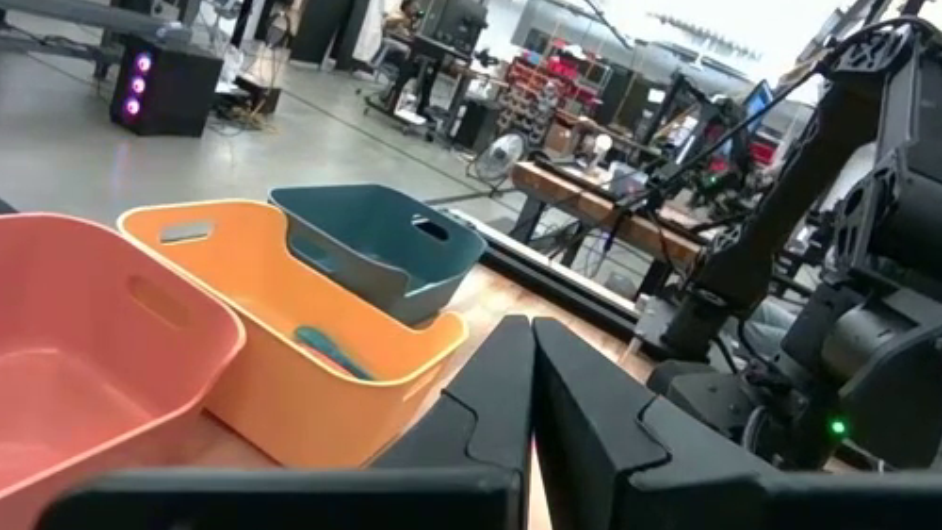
<question>Is the gripper more to the left than the orange bin at (317,415) is?</question>
<answer>no</answer>
<question>What's the forward offset of the orange bin at (317,415) from the fingertips along the tool axis? Round it.</question>
<answer>About 17 cm, forward only.</answer>
<question>image from the wrist: is it up or down to get on the orange bin at (317,415)</question>
<answer>Down in the wrist-cam view.</answer>
